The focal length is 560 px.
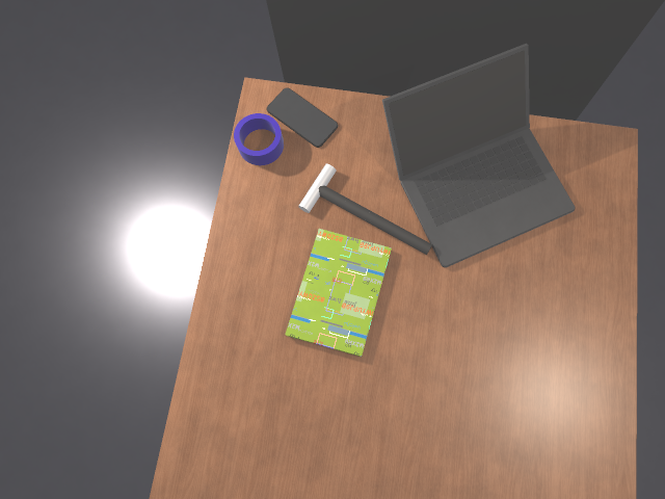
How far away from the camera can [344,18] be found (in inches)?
56.97

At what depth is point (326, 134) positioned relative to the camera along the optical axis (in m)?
1.244

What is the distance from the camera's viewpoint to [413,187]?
3.925 ft

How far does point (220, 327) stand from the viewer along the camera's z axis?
3.754 ft

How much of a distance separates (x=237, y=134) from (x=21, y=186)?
107.7 centimetres

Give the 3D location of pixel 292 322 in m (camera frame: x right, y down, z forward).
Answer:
(-0.078, 0.145, 1.125)

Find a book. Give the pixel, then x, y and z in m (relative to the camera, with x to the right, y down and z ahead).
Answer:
(339, 292), at (0.014, 0.087, 1.137)

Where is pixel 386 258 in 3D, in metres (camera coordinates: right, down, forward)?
(0.110, 0.018, 1.153)

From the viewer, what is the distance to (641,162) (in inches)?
72.56

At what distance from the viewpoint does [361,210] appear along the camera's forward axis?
1173mm

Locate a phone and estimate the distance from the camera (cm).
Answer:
(302, 117), 125.8 cm

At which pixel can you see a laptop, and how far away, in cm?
(474,157), 120.9 cm

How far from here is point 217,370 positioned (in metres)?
1.121

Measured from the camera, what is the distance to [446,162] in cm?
120.9

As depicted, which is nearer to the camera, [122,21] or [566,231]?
[566,231]

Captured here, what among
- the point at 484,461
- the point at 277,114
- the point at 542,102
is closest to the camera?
the point at 484,461

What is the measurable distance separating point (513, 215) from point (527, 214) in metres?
0.029

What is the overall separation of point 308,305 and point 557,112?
1.062m

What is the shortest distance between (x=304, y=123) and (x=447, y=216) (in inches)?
14.80

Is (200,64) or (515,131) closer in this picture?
(515,131)
